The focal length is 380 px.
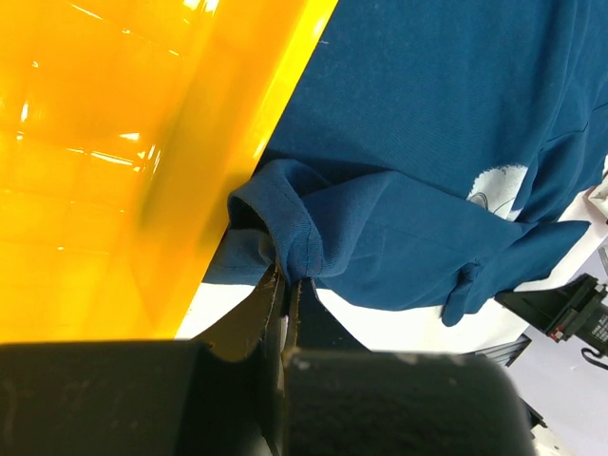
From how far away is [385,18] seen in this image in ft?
0.68

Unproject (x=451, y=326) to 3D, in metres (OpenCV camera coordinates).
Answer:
(0.210, 0.132, 0.523)

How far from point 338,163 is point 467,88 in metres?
0.12

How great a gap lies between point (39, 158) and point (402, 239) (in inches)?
10.13

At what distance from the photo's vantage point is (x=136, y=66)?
159mm

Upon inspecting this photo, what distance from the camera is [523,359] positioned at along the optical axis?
90.2 centimetres

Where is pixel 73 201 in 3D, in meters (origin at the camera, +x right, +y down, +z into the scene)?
(-0.110, -0.015, 0.178)

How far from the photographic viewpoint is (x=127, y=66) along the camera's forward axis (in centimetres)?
15.8

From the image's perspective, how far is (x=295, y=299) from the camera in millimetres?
106

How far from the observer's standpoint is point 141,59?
0.520 ft

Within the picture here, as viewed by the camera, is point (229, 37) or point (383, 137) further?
point (383, 137)

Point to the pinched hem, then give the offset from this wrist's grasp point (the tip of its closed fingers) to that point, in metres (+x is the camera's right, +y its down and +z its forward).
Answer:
[290, 242], offset (0.001, -0.013, -0.018)

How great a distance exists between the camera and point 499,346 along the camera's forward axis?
0.79m

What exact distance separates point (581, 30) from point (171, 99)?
12.14 inches

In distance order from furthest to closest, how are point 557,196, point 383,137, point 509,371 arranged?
1. point 509,371
2. point 557,196
3. point 383,137

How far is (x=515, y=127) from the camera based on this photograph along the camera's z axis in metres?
0.31

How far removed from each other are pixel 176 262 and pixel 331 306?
21.4 cm

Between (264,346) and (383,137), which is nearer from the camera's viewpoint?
(264,346)
